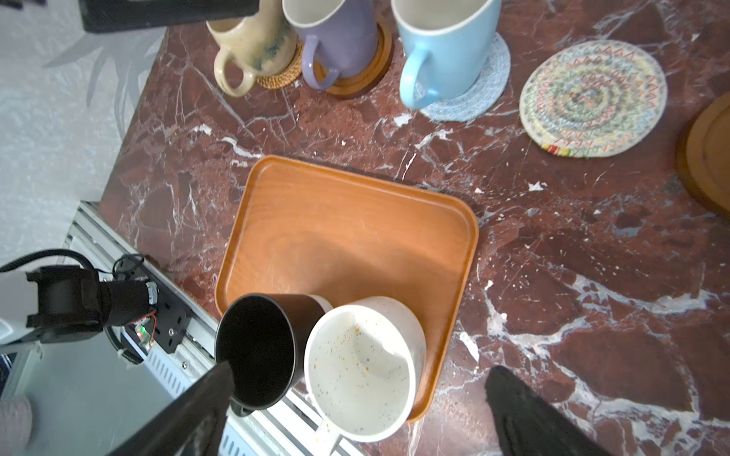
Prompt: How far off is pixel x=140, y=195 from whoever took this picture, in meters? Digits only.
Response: 0.482

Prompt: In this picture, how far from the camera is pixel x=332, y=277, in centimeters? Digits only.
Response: 31.3

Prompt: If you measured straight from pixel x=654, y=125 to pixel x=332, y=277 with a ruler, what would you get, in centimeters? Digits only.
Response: 32.5

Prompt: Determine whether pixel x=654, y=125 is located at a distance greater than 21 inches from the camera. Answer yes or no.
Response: No

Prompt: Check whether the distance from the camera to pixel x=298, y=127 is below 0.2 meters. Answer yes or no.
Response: No

